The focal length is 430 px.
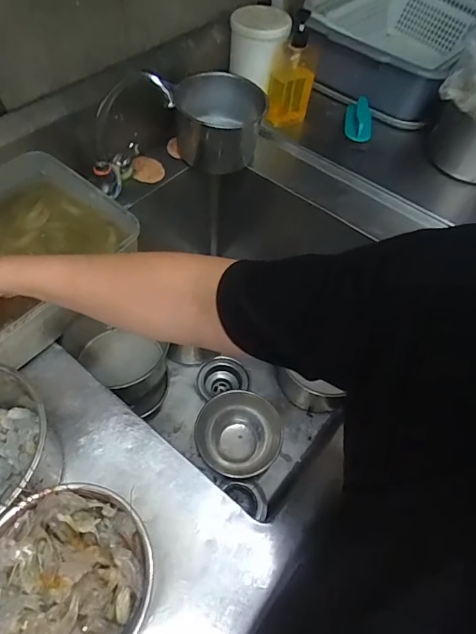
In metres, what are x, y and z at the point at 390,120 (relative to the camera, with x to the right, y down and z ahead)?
(0.333, -0.430, 0.948)

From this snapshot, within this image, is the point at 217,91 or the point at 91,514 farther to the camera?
the point at 217,91

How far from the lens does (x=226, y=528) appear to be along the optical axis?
0.504 meters

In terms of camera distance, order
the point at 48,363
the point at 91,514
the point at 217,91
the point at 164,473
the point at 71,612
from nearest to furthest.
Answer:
1. the point at 71,612
2. the point at 91,514
3. the point at 164,473
4. the point at 48,363
5. the point at 217,91

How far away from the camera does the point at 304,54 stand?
842 mm

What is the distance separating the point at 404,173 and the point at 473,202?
0.151 m

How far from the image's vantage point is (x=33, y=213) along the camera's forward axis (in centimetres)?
66.5

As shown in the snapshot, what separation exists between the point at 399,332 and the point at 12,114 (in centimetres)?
63.4

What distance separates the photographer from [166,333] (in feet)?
1.421

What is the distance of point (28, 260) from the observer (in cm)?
44.3

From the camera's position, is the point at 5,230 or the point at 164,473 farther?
the point at 5,230

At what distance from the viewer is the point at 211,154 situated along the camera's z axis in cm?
81.0

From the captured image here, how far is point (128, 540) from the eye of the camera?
410 millimetres

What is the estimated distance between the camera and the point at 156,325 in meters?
0.429

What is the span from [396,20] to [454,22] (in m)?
0.143

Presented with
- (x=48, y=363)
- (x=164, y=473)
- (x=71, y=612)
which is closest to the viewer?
(x=71, y=612)

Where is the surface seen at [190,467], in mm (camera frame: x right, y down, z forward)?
(-60, 186, 538)

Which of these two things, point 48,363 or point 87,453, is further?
point 48,363

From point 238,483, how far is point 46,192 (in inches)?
24.34

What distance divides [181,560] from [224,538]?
52 millimetres

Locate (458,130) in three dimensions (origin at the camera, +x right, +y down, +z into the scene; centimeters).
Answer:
(41.0, -34.8, 81.1)

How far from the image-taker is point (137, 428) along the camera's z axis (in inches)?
21.87

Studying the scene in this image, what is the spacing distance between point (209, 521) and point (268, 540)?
0.230 ft
